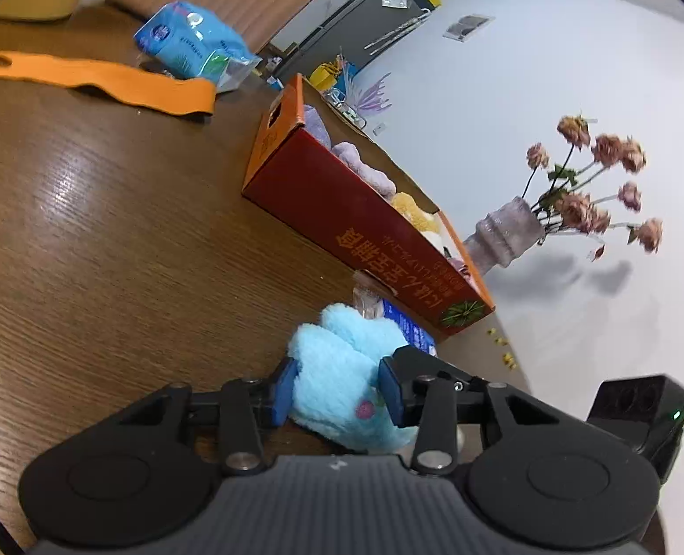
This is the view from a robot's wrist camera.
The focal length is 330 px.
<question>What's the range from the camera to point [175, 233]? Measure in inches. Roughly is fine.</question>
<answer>6 inches</answer>
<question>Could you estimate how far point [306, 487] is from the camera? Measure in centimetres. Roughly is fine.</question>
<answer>5 centimetres</answer>
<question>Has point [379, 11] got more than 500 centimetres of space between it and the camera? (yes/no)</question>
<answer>no</answer>
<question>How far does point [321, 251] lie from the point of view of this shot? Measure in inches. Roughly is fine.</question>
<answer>11 inches</answer>
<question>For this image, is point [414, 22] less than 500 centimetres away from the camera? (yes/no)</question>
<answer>yes</answer>
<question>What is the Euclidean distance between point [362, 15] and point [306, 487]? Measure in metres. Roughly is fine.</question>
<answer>3.13 metres</answer>
